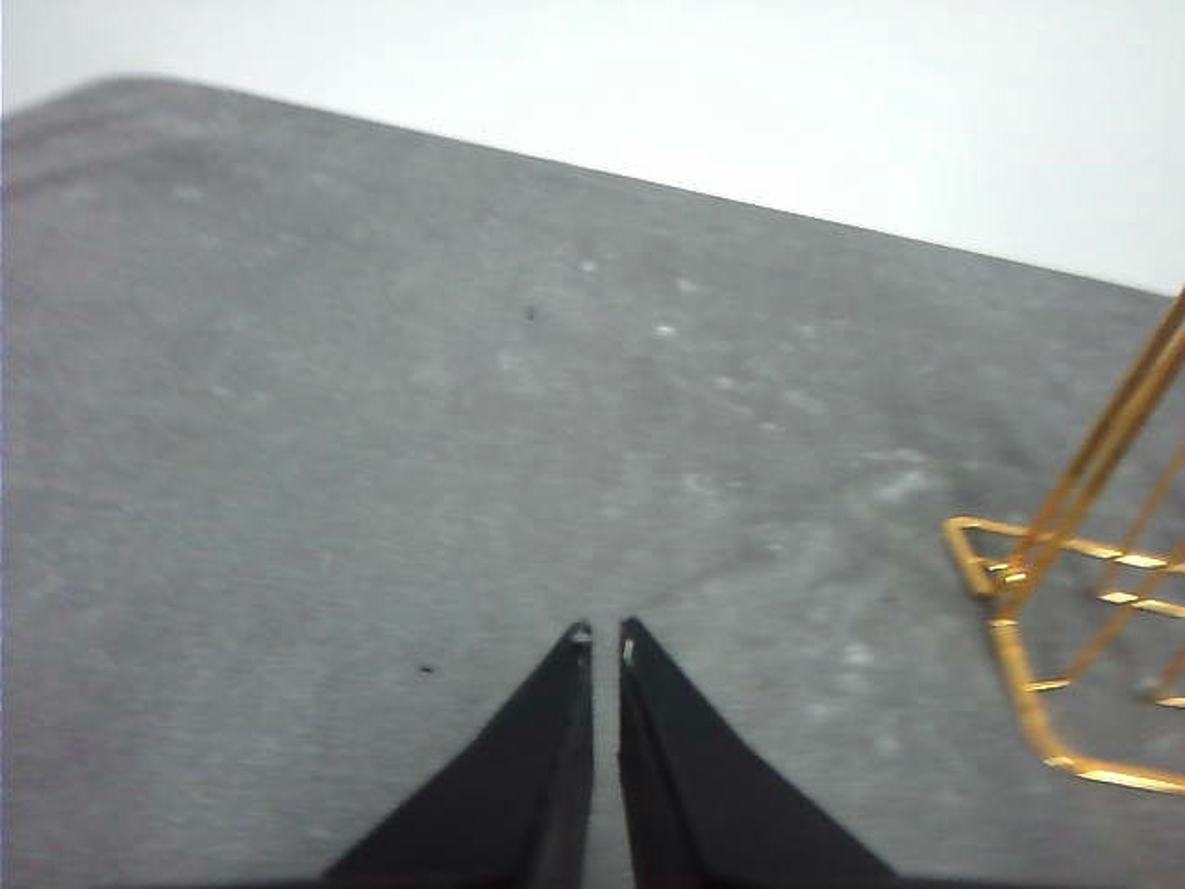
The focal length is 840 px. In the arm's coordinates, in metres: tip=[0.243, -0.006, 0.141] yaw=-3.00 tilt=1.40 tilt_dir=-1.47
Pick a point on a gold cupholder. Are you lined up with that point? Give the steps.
Gold cupholder: pixel (1039, 613)
Spot straight below the gripper: below the image
Gap right in the image ≈ 0.204 m
Gap up in the image ≈ 0.171 m
Image right, in the arm's axes = (cos(yaw), sin(yaw)) = (cos(-3.00), sin(-3.00)) = (-0.990, -0.141)
Image up, in the arm's axes = (-sin(yaw), cos(yaw)) = (0.141, -0.990)
Move = gap right * image right + gap up * image up = 0.204 * (-0.990, -0.141) + 0.171 * (0.141, -0.990) = (-0.178, -0.198) m
Goal = tip + move = (0.243, -0.006) + (-0.178, -0.198) = (0.065, -0.204) m
Distance to move = sqrt((-0.178)^2 + (-0.198)^2) = 0.266 m
Lined up (within 0.02 m)? 0.266 >= 0.02, so no
